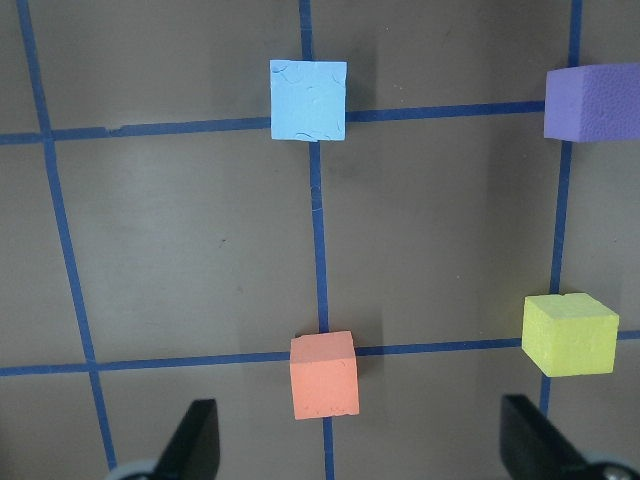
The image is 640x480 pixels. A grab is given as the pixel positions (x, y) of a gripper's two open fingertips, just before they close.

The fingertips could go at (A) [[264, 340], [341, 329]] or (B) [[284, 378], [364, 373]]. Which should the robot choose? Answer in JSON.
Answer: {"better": "B", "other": "slips"}

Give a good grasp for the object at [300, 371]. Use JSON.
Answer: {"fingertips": [[282, 375], [365, 368]]}

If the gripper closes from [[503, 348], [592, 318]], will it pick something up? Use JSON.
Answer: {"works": false, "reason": "finger_hits_object"}

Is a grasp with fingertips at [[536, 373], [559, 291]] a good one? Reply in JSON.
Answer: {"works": true}

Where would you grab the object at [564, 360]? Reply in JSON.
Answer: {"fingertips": [[541, 373], [556, 291]]}

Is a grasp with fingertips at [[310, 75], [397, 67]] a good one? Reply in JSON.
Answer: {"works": false, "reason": "finger_hits_object"}

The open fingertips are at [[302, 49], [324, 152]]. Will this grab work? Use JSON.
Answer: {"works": true}

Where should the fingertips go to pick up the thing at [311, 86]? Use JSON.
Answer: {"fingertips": [[262, 103], [355, 103]]}

